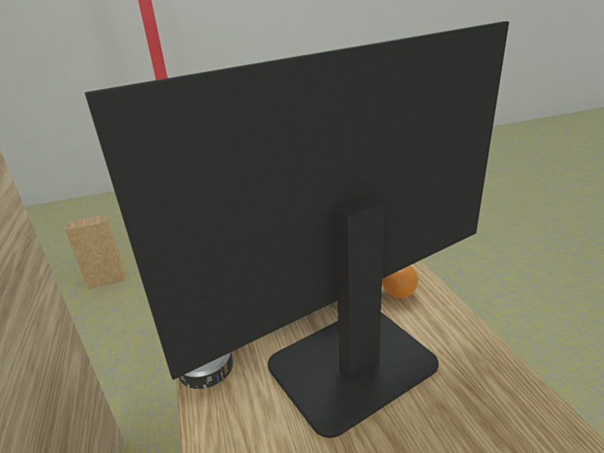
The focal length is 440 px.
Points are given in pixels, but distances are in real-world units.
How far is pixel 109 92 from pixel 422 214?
425 millimetres

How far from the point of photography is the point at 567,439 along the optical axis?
54.3cm

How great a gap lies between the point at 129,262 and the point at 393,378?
6.455 ft

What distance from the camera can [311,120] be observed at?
448 mm

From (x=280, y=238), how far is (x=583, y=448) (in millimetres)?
449

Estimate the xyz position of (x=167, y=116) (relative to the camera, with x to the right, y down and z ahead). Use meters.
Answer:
(-0.113, -0.092, 0.369)

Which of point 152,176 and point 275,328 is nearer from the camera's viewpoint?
point 152,176

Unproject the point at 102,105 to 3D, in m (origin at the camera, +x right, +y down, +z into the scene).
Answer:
(-0.154, -0.094, 0.338)

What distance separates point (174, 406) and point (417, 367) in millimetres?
1123

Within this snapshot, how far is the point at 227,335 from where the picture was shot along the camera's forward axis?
50.2cm

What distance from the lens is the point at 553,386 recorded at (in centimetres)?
146.8

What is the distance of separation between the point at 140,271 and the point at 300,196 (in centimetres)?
18.1

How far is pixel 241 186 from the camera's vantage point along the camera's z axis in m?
0.43

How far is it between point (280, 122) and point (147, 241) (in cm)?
16.9

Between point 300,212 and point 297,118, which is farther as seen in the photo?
point 300,212

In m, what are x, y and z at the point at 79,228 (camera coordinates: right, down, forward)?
(-0.997, 0.008, 1.966)

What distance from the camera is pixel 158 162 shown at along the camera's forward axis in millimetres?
380

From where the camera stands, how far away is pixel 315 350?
0.69m

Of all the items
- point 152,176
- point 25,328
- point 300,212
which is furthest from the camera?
point 25,328

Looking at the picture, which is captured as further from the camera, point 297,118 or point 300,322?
point 300,322

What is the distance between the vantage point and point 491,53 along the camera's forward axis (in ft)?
1.83

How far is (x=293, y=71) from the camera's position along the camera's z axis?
41.6 centimetres

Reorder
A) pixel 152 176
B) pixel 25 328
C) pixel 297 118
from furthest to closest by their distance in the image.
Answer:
pixel 25 328, pixel 297 118, pixel 152 176
